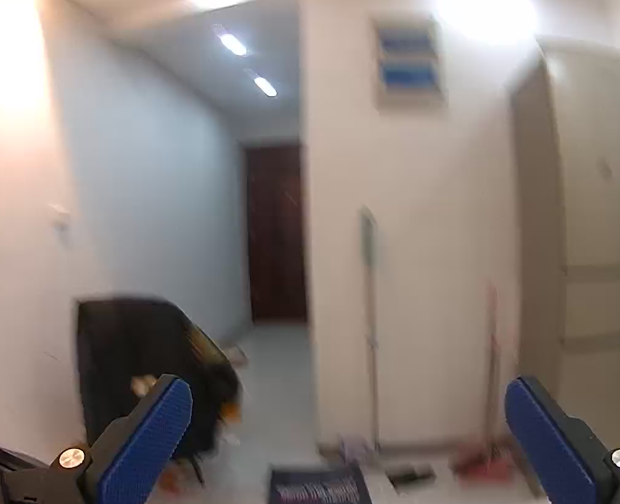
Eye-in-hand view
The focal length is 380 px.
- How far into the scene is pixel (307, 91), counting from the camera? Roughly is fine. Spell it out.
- Five feet.
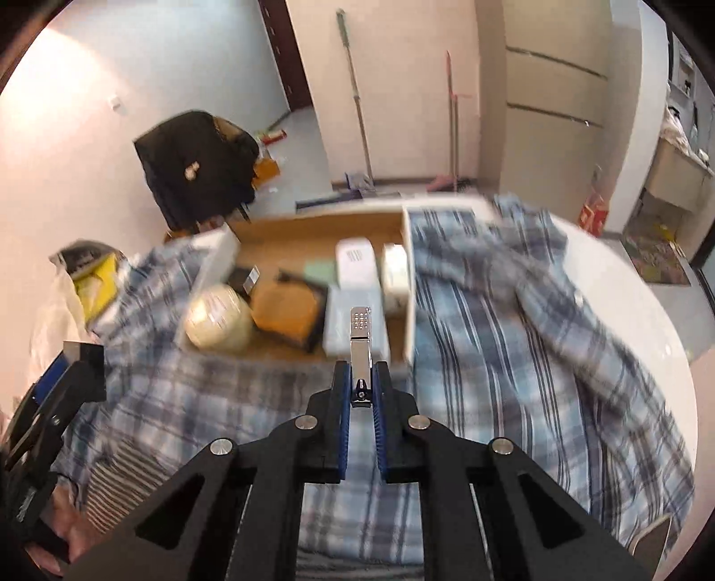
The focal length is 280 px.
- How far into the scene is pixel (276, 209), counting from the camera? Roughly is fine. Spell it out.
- Six feet.
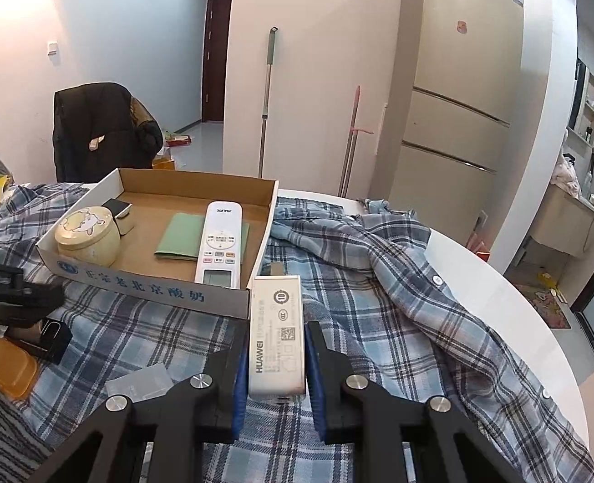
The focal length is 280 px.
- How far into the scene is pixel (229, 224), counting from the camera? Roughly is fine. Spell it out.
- One foot.
